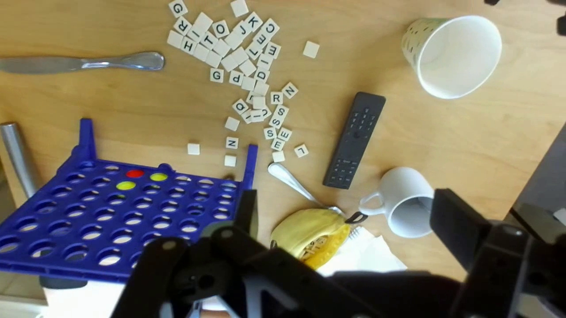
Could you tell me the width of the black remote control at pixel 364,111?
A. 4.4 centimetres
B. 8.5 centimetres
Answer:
A
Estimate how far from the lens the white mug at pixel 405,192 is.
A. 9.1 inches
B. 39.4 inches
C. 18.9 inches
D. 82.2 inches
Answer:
C
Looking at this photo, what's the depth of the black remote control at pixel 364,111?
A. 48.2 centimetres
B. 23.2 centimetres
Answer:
A
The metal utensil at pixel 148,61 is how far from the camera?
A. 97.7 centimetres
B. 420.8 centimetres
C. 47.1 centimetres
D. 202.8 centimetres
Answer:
C
